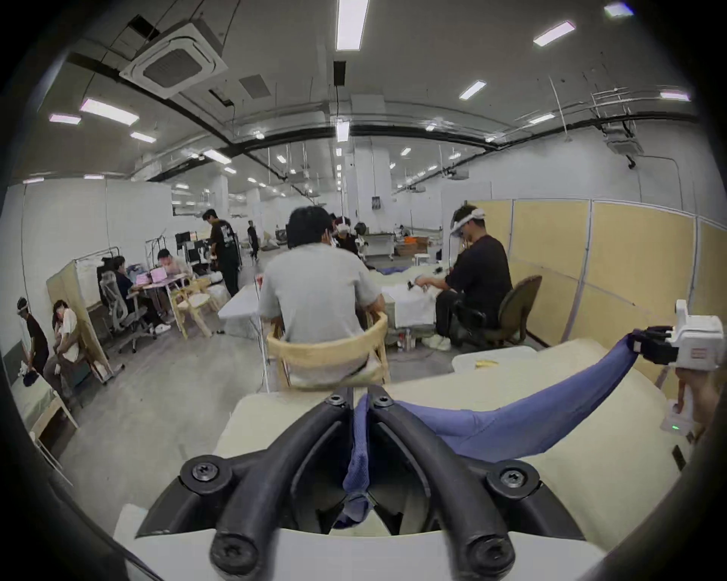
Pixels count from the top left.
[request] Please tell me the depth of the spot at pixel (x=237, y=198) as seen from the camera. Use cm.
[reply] roughly 652.5 cm
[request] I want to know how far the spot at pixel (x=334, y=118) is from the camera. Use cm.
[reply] roughly 459.1 cm
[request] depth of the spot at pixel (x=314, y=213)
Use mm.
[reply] roughly 942 mm
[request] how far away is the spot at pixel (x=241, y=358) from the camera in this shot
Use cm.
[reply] roughly 181.2 cm
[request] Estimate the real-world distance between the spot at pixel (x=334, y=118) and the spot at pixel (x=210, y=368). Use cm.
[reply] roughly 624.8 cm
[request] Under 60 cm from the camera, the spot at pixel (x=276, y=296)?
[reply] no
